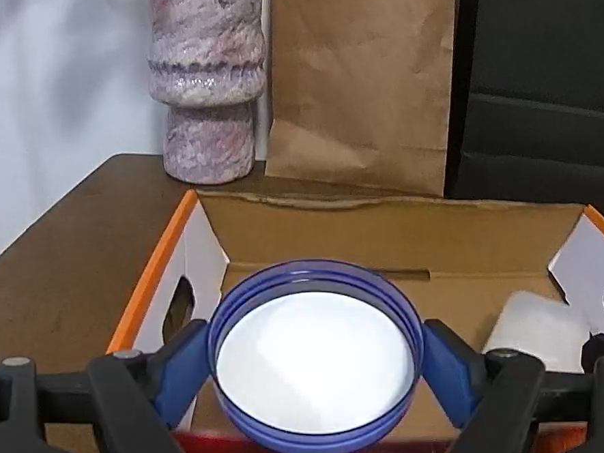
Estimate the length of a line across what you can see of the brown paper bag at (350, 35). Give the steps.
True span ≈ 20.8 cm
Edges: (271, 31), (452, 41)
Span in the image = √((452 − 271)² + (41 − 31)²) = 181 px
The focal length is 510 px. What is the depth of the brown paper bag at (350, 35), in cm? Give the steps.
Distance from the camera = focal length × true span ÷ span in the image = 510 × 20.8 ÷ 181 = 58.6 cm
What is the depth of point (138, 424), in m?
0.07
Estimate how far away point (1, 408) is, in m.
0.08
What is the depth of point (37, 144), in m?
0.71
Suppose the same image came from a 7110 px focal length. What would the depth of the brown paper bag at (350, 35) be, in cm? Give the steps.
Distance from the camera = focal length × true span ÷ span in the image = 7110 × 20.8 ÷ 181 = 817.1 cm
